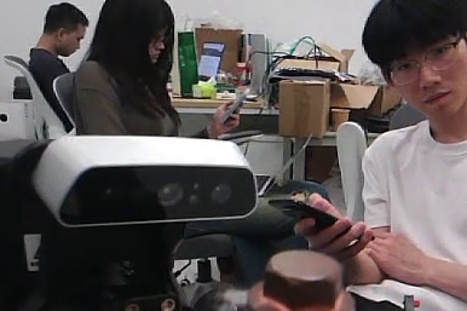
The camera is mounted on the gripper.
Camera distance of the cardboard box located at (x=305, y=99) in feet?
From where the picture was taken, the cardboard box located at (x=305, y=99) is about 6.6 ft away.

How wide should I open the fingers to get around the cardboard box located at (x=305, y=99) in feet?
The physical width of the cardboard box located at (x=305, y=99) comes out to 0.6 ft.

